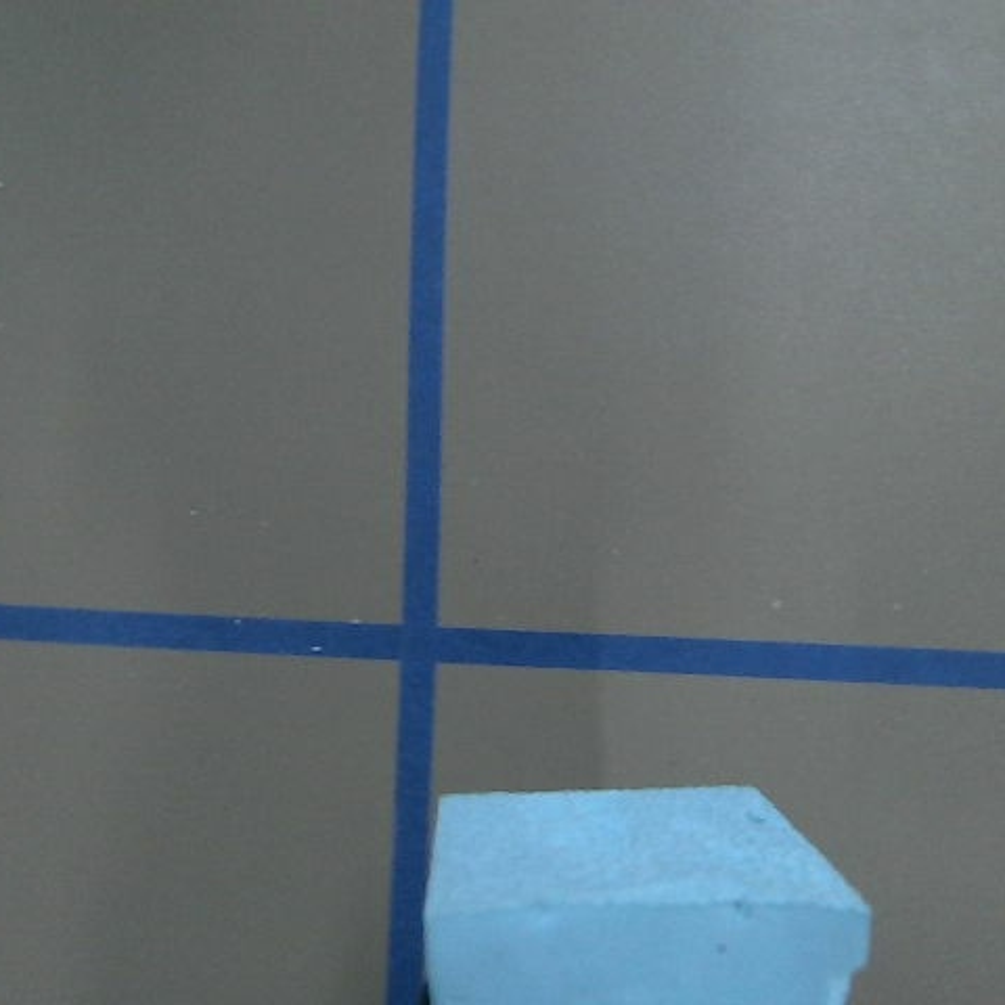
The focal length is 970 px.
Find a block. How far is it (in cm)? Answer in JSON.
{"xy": [629, 895], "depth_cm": 12.3}
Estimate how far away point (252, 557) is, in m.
0.276
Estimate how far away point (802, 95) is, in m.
0.281
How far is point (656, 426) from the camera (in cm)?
27.4
